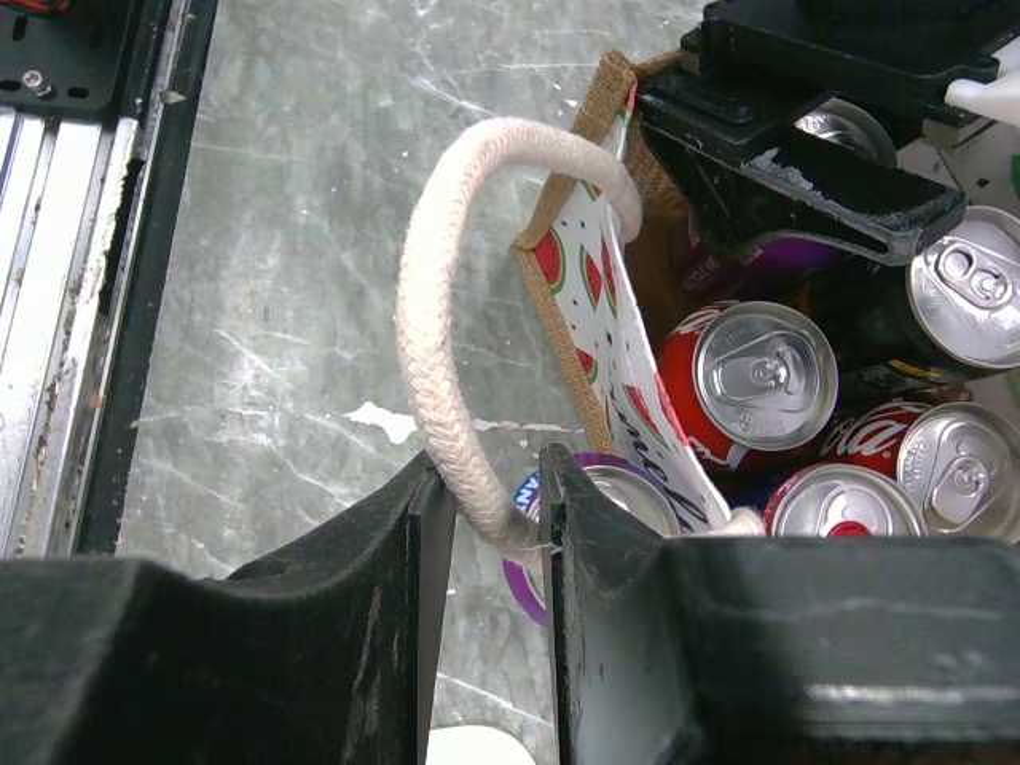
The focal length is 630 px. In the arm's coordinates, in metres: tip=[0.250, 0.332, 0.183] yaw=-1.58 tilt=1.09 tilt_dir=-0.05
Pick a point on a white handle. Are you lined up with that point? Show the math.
White handle: pixel (427, 305)
Going straight down, the gripper lands at: (490, 482)
Error right in the image ≈ -0.017 m
Error up in the image ≈ 0.022 m
Image right, in the arm's axes = (cos(yaw), sin(yaw)) = (cos(-1.58), sin(-1.58)) = (-0.009, -1.000)
Image up, in the arm's axes = (-sin(yaw), cos(yaw)) = (1.000, -0.009)
Move = error right × image right + error up × image up = -0.017 × (-0.009, -1.000) + 0.022 × (1.000, -0.009) = (0.022, 0.017) m
New position = tip + move = (0.250, 0.332) + (0.022, 0.017) = (0.272, 0.349) m
Length of the move = √(0.022² + 0.017²) = 0.028 m
Lined up (within 0.02 m)? 0.028 ≥ 0.02, so no
